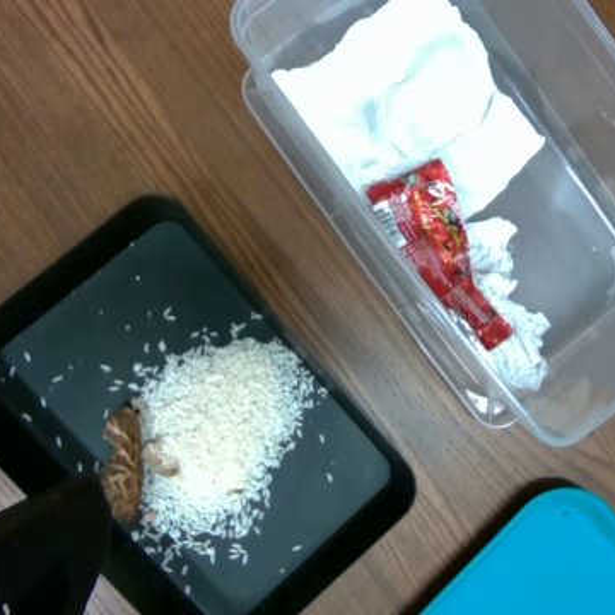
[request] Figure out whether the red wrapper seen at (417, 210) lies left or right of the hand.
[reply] Right
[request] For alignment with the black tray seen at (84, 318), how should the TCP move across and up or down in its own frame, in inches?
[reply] 7.9 in to the left, 3.9 in down
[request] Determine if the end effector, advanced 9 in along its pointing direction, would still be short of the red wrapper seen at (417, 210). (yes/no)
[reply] Yes
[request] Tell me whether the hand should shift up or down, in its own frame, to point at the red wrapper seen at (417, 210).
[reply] Down
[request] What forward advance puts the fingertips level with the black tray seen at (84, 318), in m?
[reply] 0.264 m
